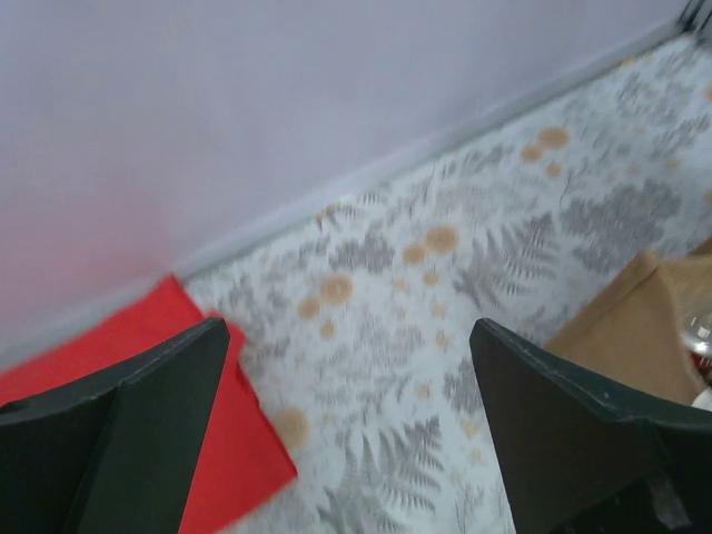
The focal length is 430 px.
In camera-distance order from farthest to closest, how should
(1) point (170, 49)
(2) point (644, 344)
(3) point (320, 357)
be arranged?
(3) point (320, 357) > (1) point (170, 49) > (2) point (644, 344)

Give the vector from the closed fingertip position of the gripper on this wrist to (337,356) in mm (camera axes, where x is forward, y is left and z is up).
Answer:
(353, 20, -78)

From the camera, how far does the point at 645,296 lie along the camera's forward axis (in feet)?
0.80

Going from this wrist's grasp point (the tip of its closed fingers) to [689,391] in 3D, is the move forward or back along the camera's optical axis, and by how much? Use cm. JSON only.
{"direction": "forward", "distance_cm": 7.0}

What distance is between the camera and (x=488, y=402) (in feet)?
0.44

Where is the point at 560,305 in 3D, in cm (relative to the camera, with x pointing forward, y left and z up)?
(48.6, -22.7, -3.6)

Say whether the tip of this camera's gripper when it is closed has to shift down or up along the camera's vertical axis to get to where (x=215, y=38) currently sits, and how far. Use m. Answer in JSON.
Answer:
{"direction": "up", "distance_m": 0.227}

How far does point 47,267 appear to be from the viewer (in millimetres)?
503

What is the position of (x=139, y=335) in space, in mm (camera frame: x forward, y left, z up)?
(543, 276, -79)

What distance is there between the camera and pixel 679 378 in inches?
8.95

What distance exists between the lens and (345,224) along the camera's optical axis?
22.75 inches

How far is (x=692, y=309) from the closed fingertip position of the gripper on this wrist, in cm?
25.8

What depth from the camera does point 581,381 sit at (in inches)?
3.59

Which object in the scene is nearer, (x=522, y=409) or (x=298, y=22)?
(x=522, y=409)

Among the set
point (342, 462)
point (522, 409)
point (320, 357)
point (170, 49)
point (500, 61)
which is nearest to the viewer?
point (522, 409)

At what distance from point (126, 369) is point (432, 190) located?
52.1 cm

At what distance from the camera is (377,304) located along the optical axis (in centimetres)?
52.3

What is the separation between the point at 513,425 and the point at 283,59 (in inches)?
16.39

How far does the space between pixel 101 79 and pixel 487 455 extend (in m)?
0.50

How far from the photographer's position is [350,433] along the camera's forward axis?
46.4 cm

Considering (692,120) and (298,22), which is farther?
(692,120)

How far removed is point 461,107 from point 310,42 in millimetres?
255

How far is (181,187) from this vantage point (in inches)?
19.61

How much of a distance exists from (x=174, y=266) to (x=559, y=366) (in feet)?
1.92

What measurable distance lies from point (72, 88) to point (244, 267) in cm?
27.6

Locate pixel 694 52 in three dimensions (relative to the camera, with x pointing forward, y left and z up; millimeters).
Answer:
(603, -473, 310)

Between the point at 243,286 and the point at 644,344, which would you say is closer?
the point at 644,344
